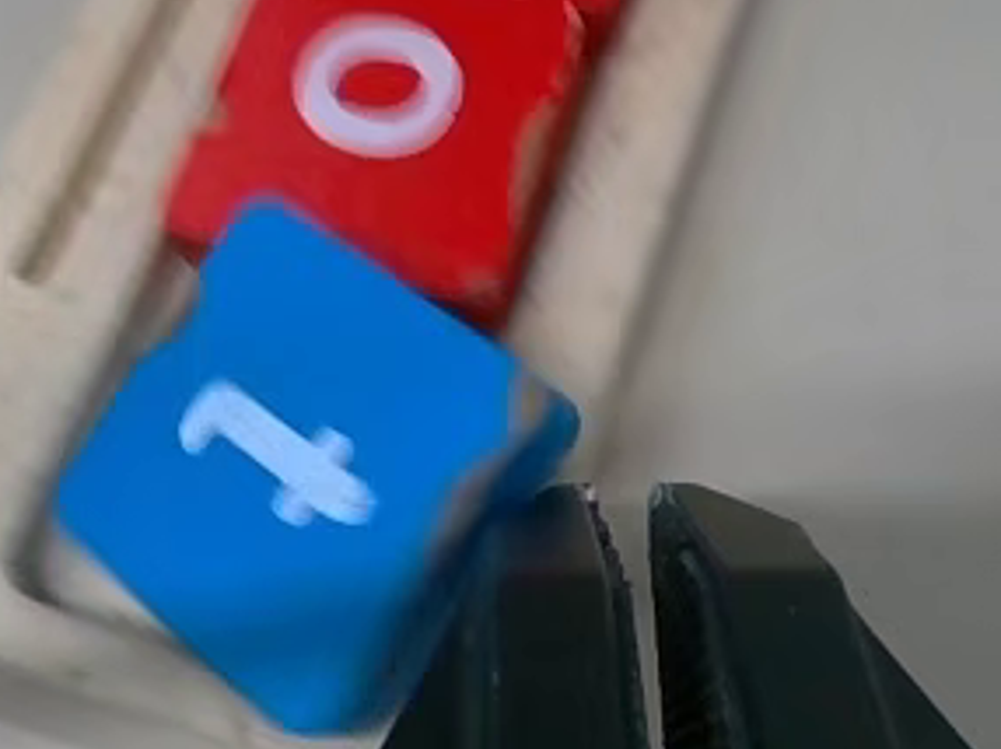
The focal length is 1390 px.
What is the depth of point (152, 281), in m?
0.125
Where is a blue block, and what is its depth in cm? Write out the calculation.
Location: (278, 481)
Edges: (190, 642), (423, 301)
Span in pixels = √((423 − 190)² + (642 − 301)²) = 413 px
Real span ≈ 3.2 cm
Distance = focal length × real span ÷ span in pixels = 1390 × 3.2 ÷ 413 = 10.8 cm
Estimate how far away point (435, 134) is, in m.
0.119
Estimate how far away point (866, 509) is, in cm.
12.2
